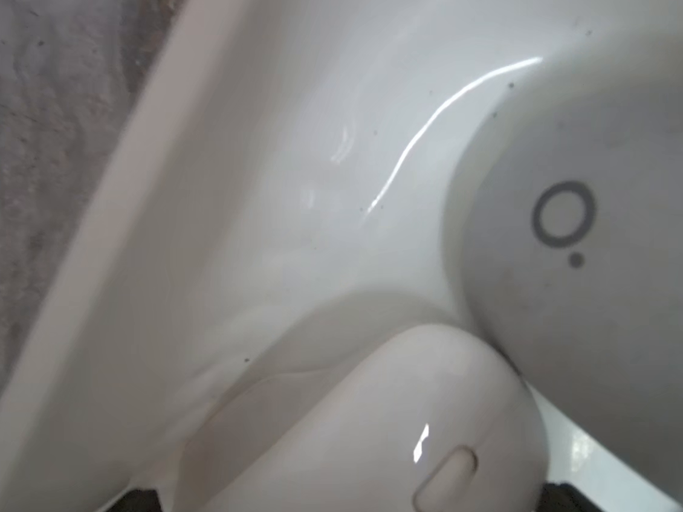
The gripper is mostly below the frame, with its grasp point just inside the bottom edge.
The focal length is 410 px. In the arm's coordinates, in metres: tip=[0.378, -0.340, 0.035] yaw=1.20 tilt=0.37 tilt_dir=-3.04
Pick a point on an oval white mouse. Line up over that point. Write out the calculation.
Oval white mouse: at (417, 417)
Spot straight below the gripper: (349, 501)
Offset right in the image ~ 0.015 m
Offset up in the image ~ 0.021 m
Image right, in the arm's axes = (cos(yaw), sin(yaw)) = (cos(1.20), sin(1.20)) = (0.362, 0.932)
Image up, in the arm's axes = (-sin(yaw), cos(yaw)) = (-0.932, 0.362)
Move = offset right * image right + offset up * image up = 0.015 * (0.362, 0.932) + 0.021 * (-0.932, 0.362) = (-0.014, 0.022) m
Goal = tip + move = (0.378, -0.340) + (-0.014, 0.022) = (0.364, -0.318) m
Length of the move = sqrt((-0.014)**2 + 0.022**2) = 0.026 m
Lined up already (within 0.02 m)? 0.026 >= 0.02, so no
